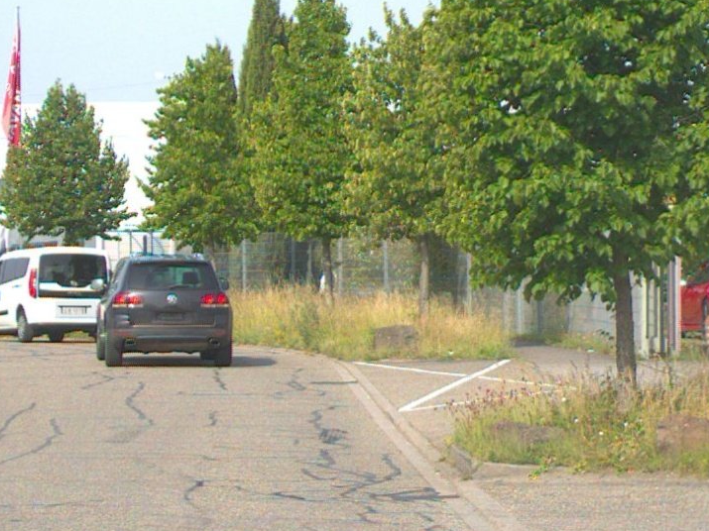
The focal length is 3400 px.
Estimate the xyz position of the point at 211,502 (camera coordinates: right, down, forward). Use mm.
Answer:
(-991, 1642, 23610)

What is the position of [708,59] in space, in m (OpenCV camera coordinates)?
(2.76, -1.59, 26.56)

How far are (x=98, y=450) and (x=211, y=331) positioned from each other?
68.2ft

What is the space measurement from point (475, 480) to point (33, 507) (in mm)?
4091

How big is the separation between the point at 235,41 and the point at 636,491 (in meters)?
45.7

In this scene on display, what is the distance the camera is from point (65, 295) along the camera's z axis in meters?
64.9

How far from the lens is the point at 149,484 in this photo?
83.1 ft

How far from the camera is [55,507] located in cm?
2328

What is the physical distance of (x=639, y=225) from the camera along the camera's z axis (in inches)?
1040

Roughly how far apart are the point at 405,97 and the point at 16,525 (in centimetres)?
3222

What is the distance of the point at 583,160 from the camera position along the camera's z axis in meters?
26.5

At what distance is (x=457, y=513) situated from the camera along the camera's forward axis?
74.9 feet

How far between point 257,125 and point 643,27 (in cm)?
4267

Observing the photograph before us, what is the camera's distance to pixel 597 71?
26101 mm

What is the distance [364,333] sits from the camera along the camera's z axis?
54.5 m

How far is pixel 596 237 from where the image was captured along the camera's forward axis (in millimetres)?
26483

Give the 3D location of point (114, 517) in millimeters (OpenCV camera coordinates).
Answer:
(-1570, 1643, 22206)

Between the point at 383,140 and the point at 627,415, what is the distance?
88.2 ft
